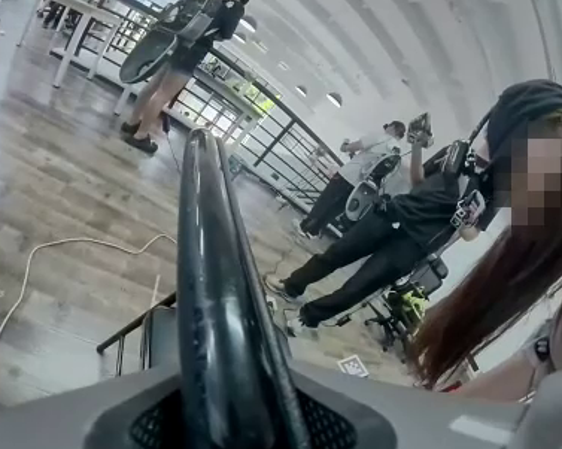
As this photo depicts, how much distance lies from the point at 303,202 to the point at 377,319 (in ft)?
6.814

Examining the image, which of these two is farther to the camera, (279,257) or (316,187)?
(316,187)

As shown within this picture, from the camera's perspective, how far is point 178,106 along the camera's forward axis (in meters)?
2.648

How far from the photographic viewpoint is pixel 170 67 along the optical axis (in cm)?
129.3

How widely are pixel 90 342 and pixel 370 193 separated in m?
2.794

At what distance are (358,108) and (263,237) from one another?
5732mm

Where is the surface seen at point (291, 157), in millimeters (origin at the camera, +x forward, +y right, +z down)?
(3385, 170, -1014)

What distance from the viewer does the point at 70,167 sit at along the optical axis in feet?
2.986

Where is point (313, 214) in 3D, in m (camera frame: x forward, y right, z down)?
(2.879, 0.416, -0.135)

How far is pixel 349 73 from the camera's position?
5.689m

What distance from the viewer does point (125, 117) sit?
1766 mm

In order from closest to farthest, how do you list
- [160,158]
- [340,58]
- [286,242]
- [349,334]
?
[160,158] < [349,334] < [286,242] < [340,58]

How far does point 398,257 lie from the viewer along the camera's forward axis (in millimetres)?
1263

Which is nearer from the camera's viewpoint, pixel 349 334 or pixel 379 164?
pixel 349 334

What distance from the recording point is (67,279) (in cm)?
57.7

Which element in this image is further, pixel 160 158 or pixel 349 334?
pixel 349 334

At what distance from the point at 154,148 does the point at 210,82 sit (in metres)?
0.770

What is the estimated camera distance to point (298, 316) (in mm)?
1506

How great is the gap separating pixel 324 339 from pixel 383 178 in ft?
6.228

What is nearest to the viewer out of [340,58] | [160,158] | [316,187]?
[160,158]

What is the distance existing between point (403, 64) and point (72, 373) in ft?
21.420

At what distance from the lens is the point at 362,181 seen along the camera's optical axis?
2535mm

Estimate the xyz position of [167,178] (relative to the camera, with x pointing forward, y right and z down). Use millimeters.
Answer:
(1572, -855, -374)
